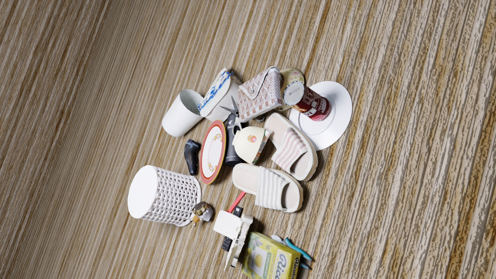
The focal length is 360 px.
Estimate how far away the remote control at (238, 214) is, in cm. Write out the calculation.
Edge pixels: (239, 206), (223, 249)
Real span parallel to the image plane ≈ 14.4 cm
Apparent span = sqrt((239 - 223)^2 + (249 - 206)^2) = 46 px
Distance = focal length * real span / apparent span = 360 * 14.4 / 46 = 112.7 cm
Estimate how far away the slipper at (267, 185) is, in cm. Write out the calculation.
Edge pixels: (232, 180), (303, 195)
Real span parallel to the image plane ≈ 21.0 cm
Apparent span = sqrt((303 - 232)^2 + (195 - 180)^2) = 73 px
Distance = focal length * real span / apparent span = 360 * 21.0 / 73 = 103.6 cm
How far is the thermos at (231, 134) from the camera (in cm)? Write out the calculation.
Edge pixels: (231, 96), (235, 165)
Real span parallel to the image plane ≈ 23.3 cm
Apparent span = sqrt((235 - 231)^2 + (165 - 96)^2) = 69 px
Distance = focal length * real span / apparent span = 360 * 23.3 / 69 = 121.6 cm
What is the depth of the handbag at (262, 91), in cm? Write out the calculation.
Edge pixels: (278, 68), (240, 122)
Real span parallel to the image plane ≈ 20.2 cm
Apparent span = sqrt((278 - 240)^2 + (122 - 68)^2) = 66 px
Distance = focal length * real span / apparent span = 360 * 20.2 / 66 = 110.2 cm
